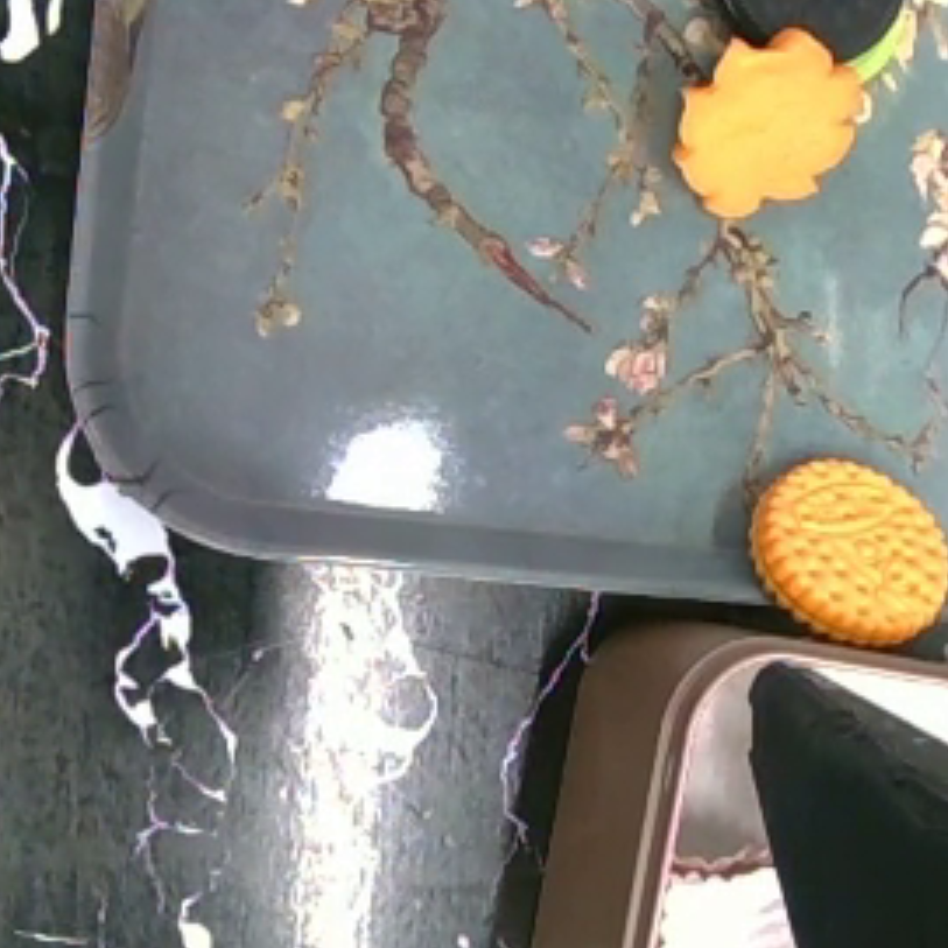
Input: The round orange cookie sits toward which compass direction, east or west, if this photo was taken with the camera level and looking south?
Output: west
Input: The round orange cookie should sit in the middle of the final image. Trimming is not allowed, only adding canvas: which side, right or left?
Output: right
